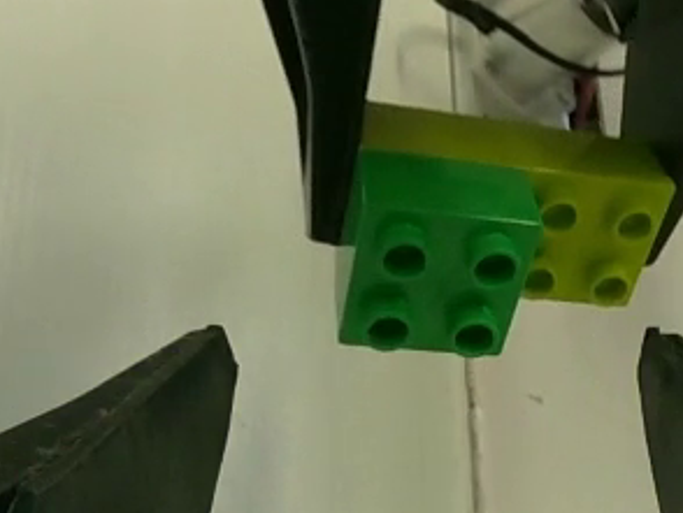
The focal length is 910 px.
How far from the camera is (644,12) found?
0.642 ft

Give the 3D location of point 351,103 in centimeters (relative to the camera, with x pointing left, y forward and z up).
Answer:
(-0.2, 16.3, 2.7)

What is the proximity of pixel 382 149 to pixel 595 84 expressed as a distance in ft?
1.476

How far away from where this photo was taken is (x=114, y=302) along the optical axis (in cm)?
37.4

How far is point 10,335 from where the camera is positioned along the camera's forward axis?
349 mm

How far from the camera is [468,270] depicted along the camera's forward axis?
0.516ft

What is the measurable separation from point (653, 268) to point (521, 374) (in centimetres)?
15.2

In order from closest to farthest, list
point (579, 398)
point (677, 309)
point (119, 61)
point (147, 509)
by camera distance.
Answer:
1. point (147, 509)
2. point (119, 61)
3. point (579, 398)
4. point (677, 309)

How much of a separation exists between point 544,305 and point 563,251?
0.327 meters

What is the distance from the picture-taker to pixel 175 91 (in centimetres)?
42.3

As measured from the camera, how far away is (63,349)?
35.8 cm

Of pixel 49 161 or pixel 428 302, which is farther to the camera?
pixel 49 161

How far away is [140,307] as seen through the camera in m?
0.379

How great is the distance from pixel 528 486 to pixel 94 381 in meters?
0.218

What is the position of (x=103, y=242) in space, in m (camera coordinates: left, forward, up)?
(0.093, 0.380, 0.006)

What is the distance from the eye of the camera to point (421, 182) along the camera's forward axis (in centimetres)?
16.2

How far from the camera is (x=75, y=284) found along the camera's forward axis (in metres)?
0.368

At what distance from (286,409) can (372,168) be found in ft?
0.819

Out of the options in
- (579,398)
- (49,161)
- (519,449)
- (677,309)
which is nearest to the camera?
(49,161)

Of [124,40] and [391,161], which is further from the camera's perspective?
[124,40]

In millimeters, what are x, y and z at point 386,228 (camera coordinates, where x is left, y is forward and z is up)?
(-8, 156, 5)

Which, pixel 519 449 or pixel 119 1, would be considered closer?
pixel 119 1

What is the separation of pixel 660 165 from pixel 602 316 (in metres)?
0.358
